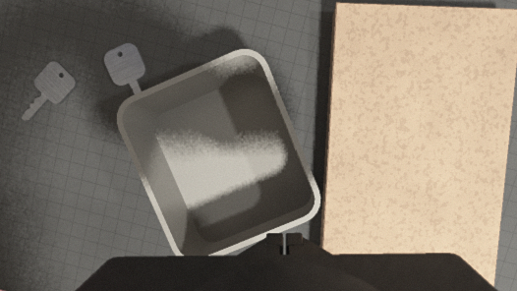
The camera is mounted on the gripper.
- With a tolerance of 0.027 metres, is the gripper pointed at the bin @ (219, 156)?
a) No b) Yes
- a
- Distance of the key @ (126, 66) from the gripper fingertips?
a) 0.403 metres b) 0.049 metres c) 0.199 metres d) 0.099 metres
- c
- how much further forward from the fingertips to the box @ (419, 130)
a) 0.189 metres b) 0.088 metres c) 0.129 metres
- b
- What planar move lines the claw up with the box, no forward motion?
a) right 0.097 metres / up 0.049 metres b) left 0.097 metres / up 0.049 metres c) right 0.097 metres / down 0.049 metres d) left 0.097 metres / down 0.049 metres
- a
